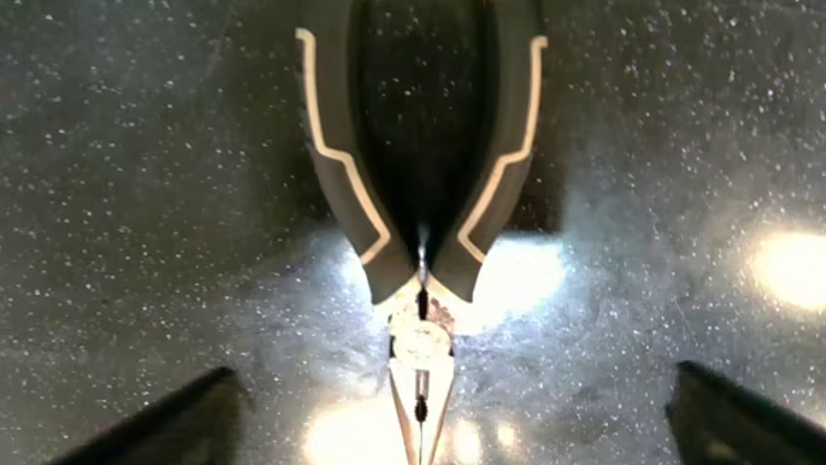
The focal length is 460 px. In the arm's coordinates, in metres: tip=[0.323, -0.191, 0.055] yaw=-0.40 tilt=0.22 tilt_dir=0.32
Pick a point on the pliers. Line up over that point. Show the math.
Pliers: at (422, 287)
Spot straight below the gripper: (434, 327)
Error right in the picture ~ -0.003 m
Error up in the picture ~ 0.010 m
Picture right, in the arm's axes = (cos(yaw), sin(yaw)) = (cos(-0.40), sin(-0.40)) = (0.921, -0.389)
Picture up, in the arm's axes = (-sin(yaw), cos(yaw)) = (0.389, 0.921)
Move = error right * picture right + error up * picture up = -0.003 * (0.921, -0.389) + 0.010 * (0.389, 0.921) = (0.001, 0.010) m
Goal = tip + move = (0.323, -0.191) + (0.001, 0.010) = (0.324, -0.181) m
Length of the move = sqrt(0.001**2 + 0.010**2) = 0.010 m
Already lined up (within 0.02 m)? 0.010 < 0.02, so yes
